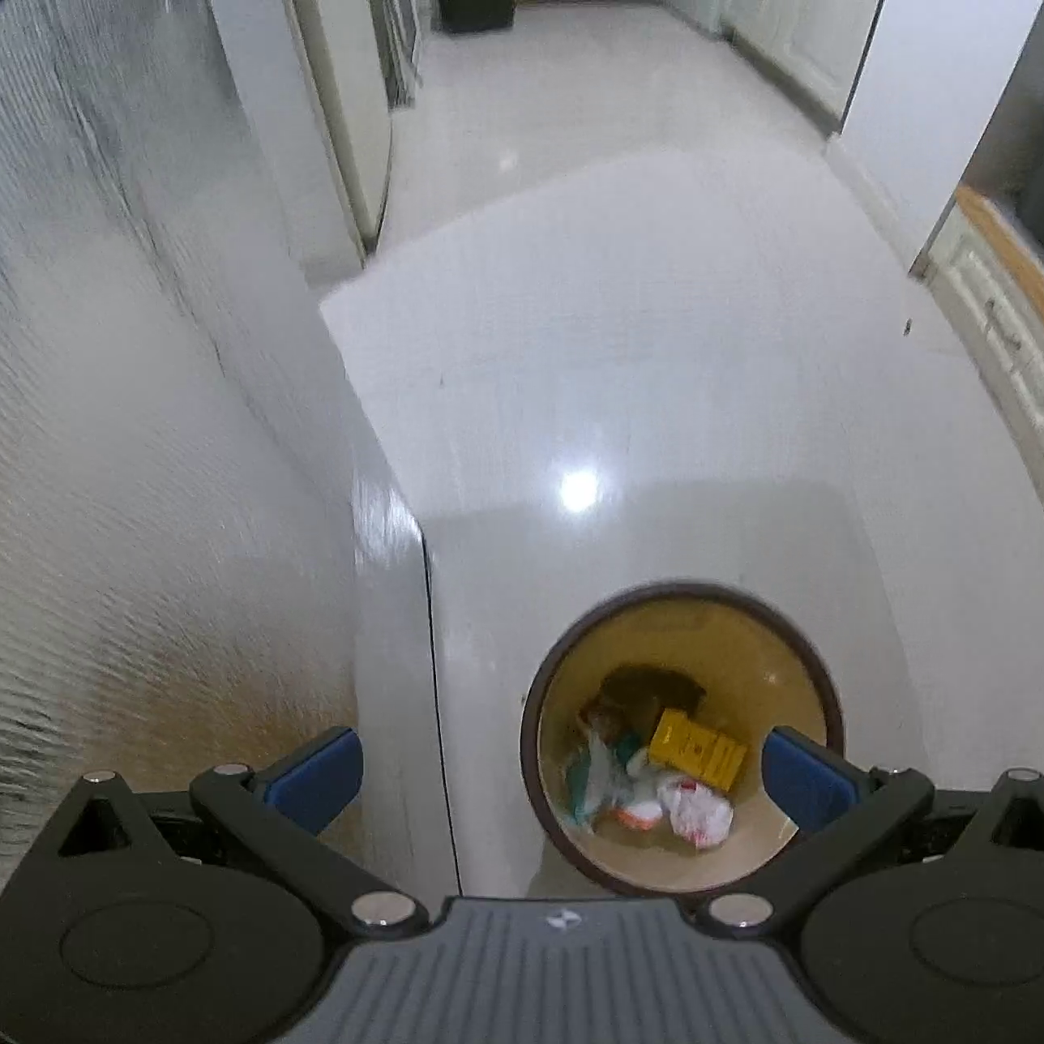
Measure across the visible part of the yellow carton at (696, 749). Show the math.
Actual size ≈ 5.0 cm
Edge pixels: (686, 774), (706, 729)
Apparent size = sqrt((706 - 686)^2 + (774 - 729)^2) = 49 px
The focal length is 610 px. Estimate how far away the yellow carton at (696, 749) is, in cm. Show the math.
Distance from the camera = focal length * actual size / apparent size = 610 * 5.0 / 49 = 62.2 cm
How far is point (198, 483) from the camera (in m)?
0.182
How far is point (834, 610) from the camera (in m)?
0.722
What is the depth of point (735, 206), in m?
0.991
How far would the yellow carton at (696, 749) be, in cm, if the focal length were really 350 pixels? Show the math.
Distance from the camera = focal length * actual size / apparent size = 350 * 5.0 / 49 = 35.7 cm
